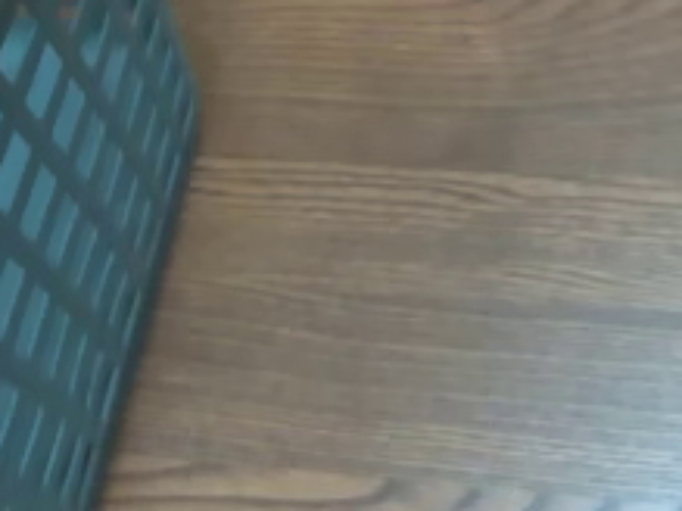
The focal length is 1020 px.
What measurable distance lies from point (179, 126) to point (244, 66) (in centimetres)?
8.9

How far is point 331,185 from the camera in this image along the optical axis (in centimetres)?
54.3

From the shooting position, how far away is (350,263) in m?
0.522

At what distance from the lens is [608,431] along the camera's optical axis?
0.462 m

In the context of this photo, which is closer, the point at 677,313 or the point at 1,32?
the point at 1,32

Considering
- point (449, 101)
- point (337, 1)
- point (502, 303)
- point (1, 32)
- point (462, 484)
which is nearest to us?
point (1, 32)

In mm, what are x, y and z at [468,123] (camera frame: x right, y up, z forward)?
(70, 72, 542)

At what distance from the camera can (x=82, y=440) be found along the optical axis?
443mm

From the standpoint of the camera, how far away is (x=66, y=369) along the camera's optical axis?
41.3 centimetres

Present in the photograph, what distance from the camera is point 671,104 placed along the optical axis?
522 mm

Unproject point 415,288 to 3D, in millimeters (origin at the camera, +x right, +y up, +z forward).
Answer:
(39, -16, 510)

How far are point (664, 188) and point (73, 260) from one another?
11.29 inches

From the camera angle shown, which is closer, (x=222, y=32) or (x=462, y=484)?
(x=462, y=484)

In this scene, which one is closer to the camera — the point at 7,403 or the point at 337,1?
the point at 7,403

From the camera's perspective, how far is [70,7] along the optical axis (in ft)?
1.230

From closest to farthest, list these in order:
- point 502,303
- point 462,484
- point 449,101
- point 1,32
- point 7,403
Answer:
point 1,32
point 7,403
point 462,484
point 502,303
point 449,101

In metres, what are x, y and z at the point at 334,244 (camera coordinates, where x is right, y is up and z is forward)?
(-0.001, 0.006, 0.529)

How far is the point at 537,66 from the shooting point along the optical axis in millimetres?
548

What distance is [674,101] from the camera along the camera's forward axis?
52.2 centimetres

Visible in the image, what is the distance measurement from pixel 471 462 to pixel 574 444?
0.048m

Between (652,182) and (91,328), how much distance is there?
0.278m

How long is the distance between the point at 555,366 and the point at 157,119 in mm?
219

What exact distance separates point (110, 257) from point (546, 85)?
24.7cm
